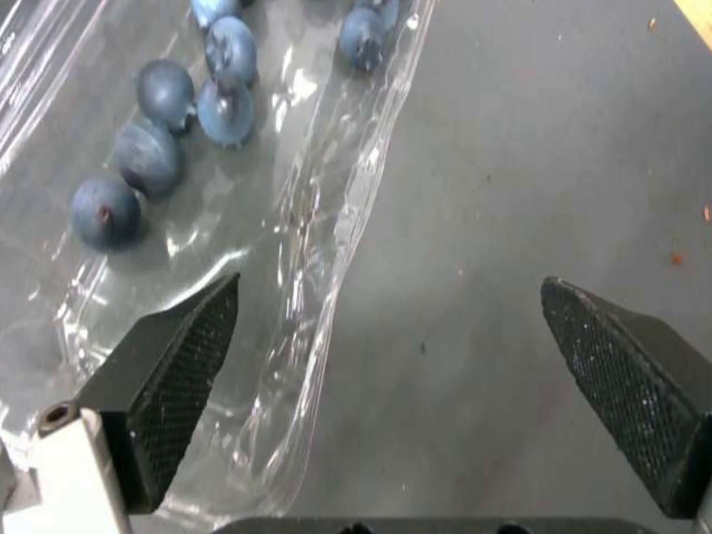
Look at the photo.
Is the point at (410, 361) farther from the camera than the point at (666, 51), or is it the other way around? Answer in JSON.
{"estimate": "point at (666, 51)"}
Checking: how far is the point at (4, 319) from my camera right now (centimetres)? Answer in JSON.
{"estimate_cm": 11.4}
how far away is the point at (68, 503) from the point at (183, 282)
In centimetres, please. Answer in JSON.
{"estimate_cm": 7.6}
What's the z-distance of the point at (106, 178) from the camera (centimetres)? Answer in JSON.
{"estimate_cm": 12.3}
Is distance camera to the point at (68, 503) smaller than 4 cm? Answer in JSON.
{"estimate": false}
